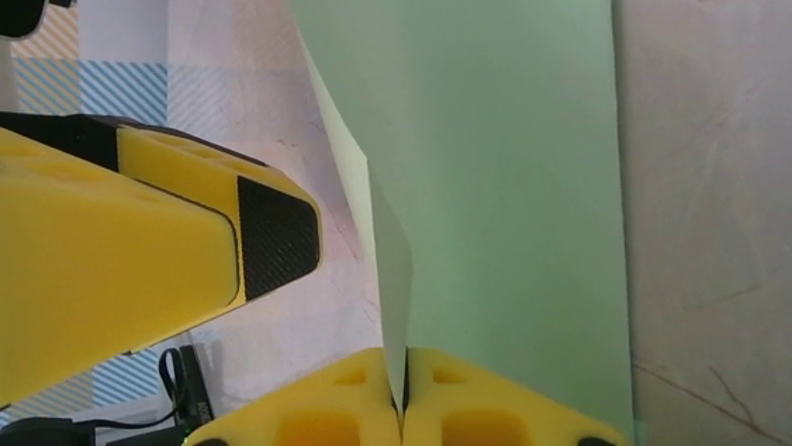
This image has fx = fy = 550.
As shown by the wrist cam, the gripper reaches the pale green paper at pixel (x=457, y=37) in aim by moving up.
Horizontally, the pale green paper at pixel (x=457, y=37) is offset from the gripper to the right.
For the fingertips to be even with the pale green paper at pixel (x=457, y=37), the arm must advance 2 in.
